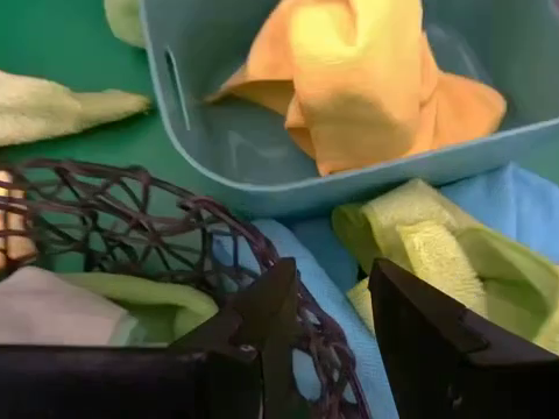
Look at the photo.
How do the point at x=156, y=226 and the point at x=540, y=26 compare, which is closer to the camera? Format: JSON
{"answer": "point at x=156, y=226"}
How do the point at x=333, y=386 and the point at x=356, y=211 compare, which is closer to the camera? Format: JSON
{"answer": "point at x=333, y=386"}
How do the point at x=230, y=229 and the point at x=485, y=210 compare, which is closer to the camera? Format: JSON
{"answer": "point at x=230, y=229"}
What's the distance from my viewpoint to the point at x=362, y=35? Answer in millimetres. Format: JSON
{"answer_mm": 206}
